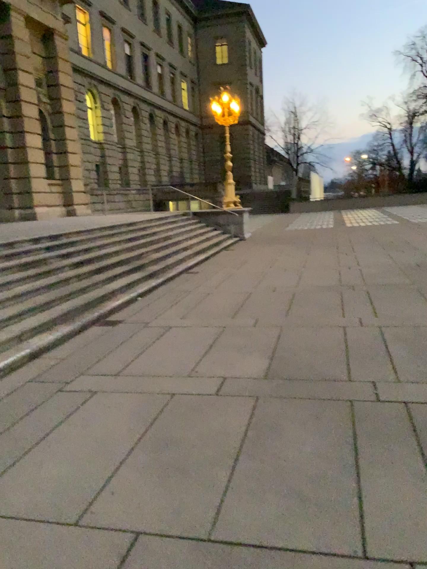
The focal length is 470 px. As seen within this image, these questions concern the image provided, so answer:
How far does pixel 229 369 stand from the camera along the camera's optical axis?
463 cm

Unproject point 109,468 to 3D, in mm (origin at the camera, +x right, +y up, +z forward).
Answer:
(-661, -1218, 3018)

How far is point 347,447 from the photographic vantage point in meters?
3.09

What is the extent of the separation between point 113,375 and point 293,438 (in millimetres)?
2051

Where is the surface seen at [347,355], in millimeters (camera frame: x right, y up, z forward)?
(1342, -773, 4723)

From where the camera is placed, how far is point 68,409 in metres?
3.96

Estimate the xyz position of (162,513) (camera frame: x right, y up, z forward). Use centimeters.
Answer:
(-27, -127, 255)

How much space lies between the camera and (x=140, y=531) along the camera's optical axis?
2428mm

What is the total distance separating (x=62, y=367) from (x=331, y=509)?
327 centimetres

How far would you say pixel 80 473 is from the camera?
118 inches

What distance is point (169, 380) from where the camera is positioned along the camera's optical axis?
4441 millimetres

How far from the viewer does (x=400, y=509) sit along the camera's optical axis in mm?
2465

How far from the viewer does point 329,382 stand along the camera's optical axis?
4121 mm

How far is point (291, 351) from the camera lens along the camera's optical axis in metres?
4.99

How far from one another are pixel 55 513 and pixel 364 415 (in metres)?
2.19

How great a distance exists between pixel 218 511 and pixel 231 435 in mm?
819
